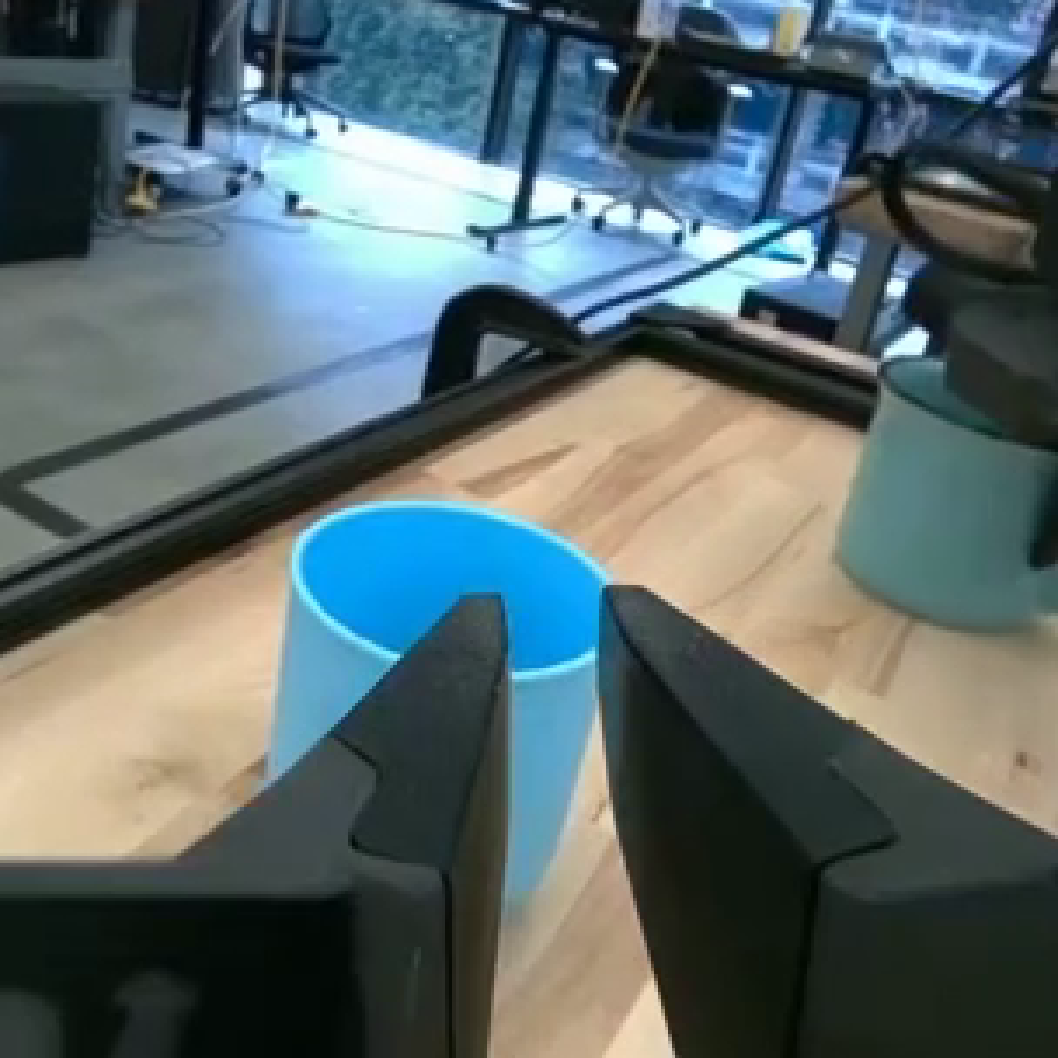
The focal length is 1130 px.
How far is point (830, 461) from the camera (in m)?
0.683
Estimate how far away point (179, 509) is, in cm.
46.3
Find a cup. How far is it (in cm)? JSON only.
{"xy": [398, 555], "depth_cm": 32.7}
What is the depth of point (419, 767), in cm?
6.9
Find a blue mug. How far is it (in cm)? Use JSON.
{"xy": [955, 485], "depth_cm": 48.9}
